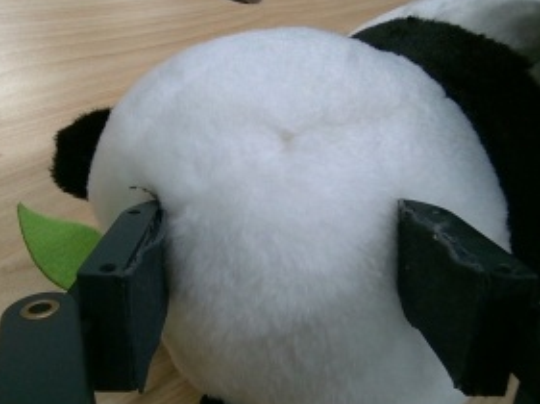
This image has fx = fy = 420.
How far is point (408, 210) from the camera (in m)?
0.09
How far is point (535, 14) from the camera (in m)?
0.12
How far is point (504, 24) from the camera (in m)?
0.12
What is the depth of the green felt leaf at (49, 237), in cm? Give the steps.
Real size: about 2.3 cm
Opposite edges: (36, 266), (59, 219)
Apparent size = sqrt((59 - 36)^2 + (266 - 219)^2) = 52 px
Distance from the camera = focal length * real size / apparent size = 420 * 2.3 / 52 = 18.6 cm
